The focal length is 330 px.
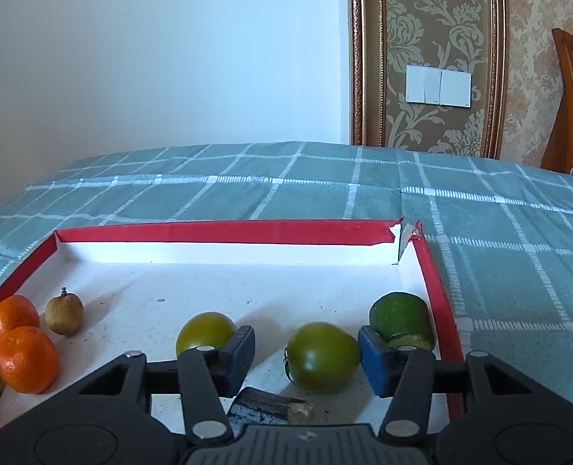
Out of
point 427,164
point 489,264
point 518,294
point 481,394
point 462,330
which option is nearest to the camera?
point 481,394

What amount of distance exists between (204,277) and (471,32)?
0.80 m

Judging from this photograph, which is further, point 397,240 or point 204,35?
point 204,35

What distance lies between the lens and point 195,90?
74.1 centimetres

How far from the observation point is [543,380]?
132mm

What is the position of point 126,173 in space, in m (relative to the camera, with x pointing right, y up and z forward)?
(-0.267, 0.101, 0.497)

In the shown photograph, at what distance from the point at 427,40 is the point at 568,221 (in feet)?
1.76

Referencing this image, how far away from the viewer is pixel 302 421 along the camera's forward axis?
0.11m

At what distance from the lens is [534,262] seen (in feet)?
0.74

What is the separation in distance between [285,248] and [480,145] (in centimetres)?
74.0

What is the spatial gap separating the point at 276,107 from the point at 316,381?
73.7 centimetres

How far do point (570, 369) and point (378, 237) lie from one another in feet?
0.54

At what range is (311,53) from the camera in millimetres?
705

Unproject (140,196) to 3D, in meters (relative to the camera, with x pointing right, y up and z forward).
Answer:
(-0.192, 0.050, 0.402)

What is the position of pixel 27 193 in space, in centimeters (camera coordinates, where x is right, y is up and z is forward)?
(-51.9, 8.8, 50.1)

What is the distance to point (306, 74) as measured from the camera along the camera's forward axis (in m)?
0.73

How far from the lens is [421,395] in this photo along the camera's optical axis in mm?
63

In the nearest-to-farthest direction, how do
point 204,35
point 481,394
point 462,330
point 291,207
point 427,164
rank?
point 481,394, point 462,330, point 291,207, point 427,164, point 204,35

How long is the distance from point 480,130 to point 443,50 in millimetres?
228

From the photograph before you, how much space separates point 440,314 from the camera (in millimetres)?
153

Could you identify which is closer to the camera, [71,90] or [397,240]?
[397,240]

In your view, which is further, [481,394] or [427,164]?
[427,164]

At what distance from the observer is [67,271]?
0.847 ft
